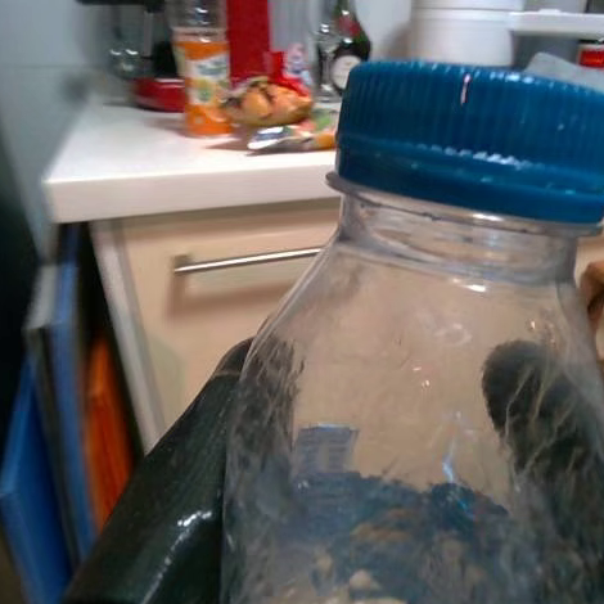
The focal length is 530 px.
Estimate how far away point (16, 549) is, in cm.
37.9
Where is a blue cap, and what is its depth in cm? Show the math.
Location: (478, 129)
Edge pixels: (469, 208), (491, 68)
Size in pixels = √((491 − 469)² + (208 − 68)²) = 142 px
Physical size ≈ 1.5 cm
Distance from the camera = focal length × physical size / size in pixels = 530 × 1.5 / 142 = 5.6 cm
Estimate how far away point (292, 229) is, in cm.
50.0
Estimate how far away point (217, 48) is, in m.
0.52
